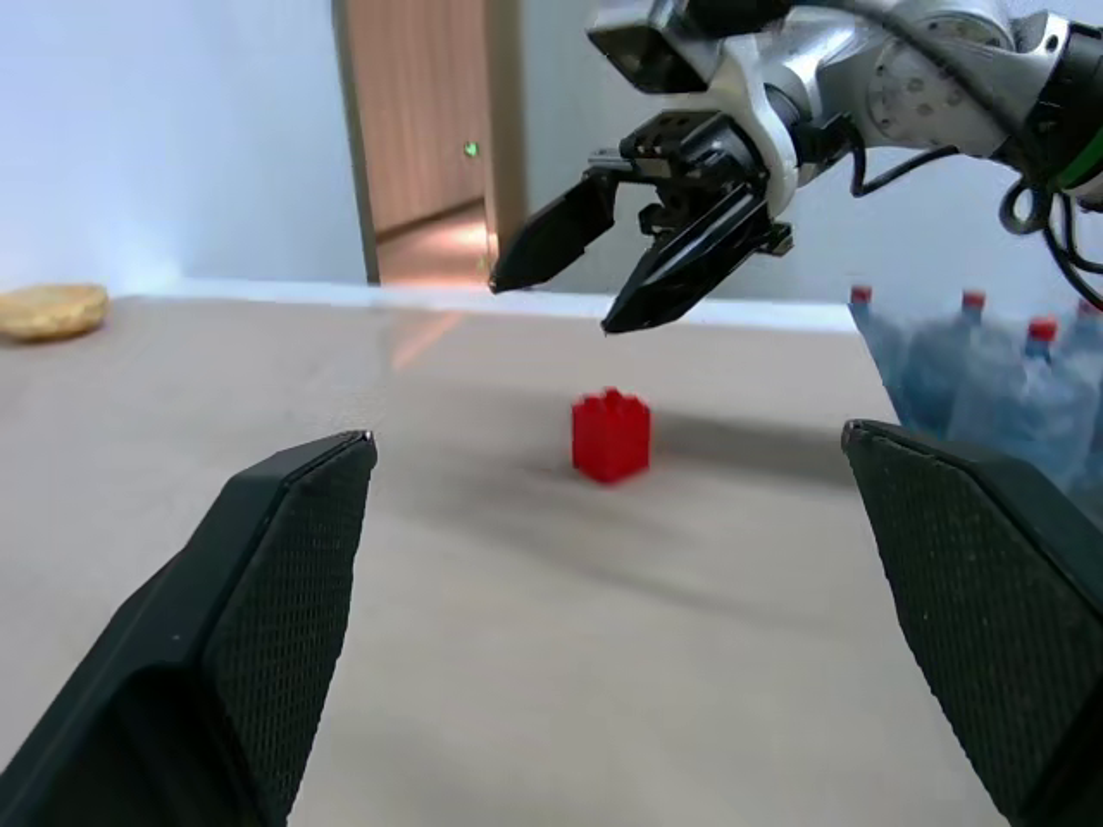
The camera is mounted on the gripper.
Question: Measure the width of the red cube from the image.
A) 0.04 m
B) 0.06 m
C) 0.09 m
D) 0.12 m
Answer: A

Question: Depth estimate for the red cube, please.
A) 1.49 m
B) 0.71 m
C) 0.34 m
Answer: C

